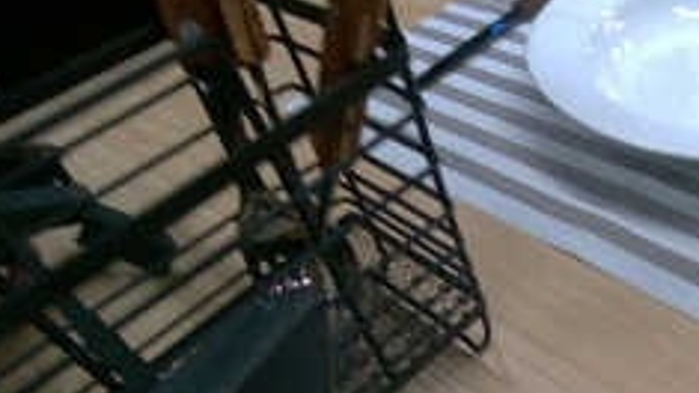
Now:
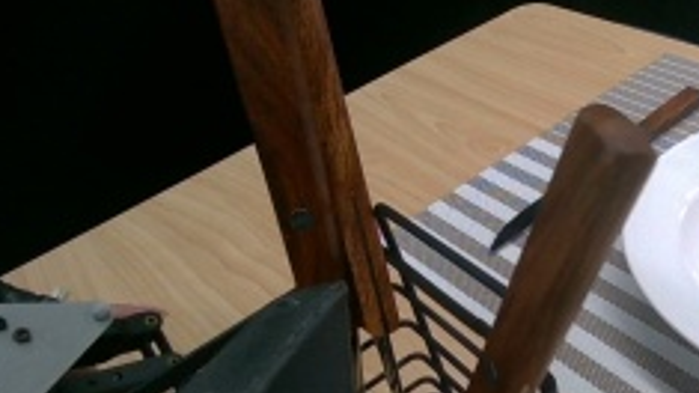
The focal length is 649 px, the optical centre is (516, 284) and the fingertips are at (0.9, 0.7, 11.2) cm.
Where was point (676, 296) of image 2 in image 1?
[578, 95]
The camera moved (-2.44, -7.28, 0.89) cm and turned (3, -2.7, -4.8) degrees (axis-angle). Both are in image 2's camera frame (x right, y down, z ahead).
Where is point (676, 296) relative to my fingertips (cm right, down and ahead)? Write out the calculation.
Match in image 1: (578, 95)
Lens distortion: small
Corrected for the turn = (578, 95) rotated by (-3, 2.7, 4.8) degrees = (622, 137)
Parallax in y = 137 − 296 = -159 px
Pixels from centre = 137 − 284 = -147 px
Depth = (focal length × move down − pixels from centre × move ahead) ÷ parallax = (649 × (-7.28) − (-147) × 0.89) ÷ (-159) = (-4724.72 − (-130.83)) ÷ (-159) = -4593.89 ÷ (-159) = 28.9 cm
Right of the camera = (x − centre x) × depth ÷ focal length = (676 − 516) × 28.9 ÷ 649 = 7.1 cm
Down from the camera = (y − centre y) × depth ÷ focal length = (296 − 284) × 28.9 ÷ 649 = 0.5 cm
From the fingertips = (right, down, depth) − fingertips = (7.1, 0.5, 28.9) − (0.9, 0.7, 11.2) = (6.2, -0.2, 17.7) cm
Would closing now pinch that exact spot? no
